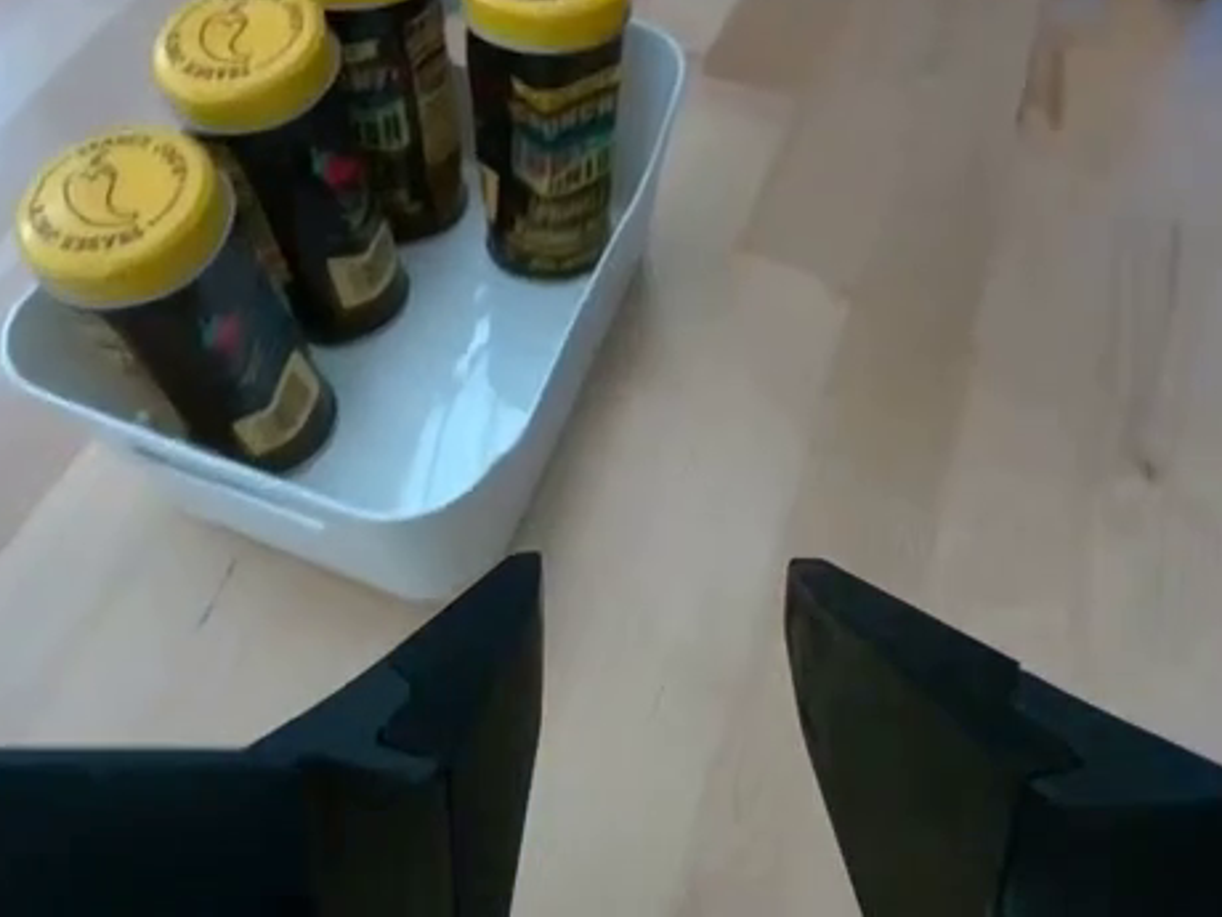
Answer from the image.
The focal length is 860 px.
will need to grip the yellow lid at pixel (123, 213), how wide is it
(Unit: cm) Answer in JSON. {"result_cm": 4.7}
